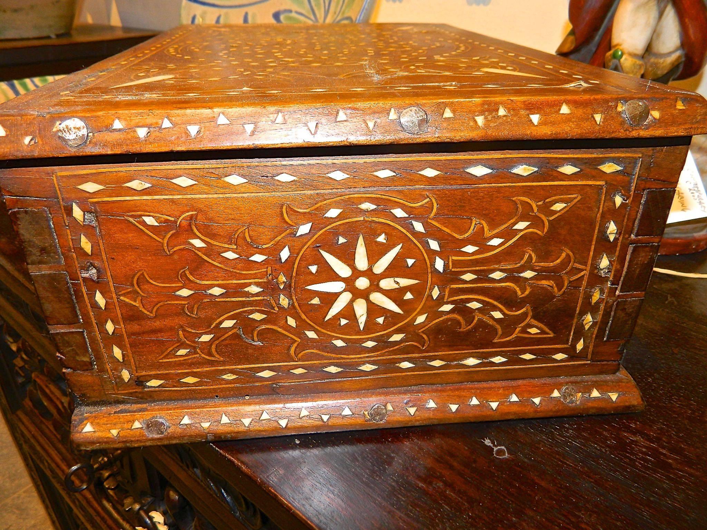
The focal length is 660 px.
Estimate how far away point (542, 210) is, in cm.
35.5
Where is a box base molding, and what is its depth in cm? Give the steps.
Location: (351, 410)
Edge pixels: (71, 431), (640, 393)
Size in the image = sqrt((640 - 71)^2 + (431 - 393)^2) = 570 px
True size: about 34.0 cm
Distance = focal length * true size / size in the image = 660 * 34.0 / 570 = 39.4 cm
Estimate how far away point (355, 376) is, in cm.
39.9
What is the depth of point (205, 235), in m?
0.347
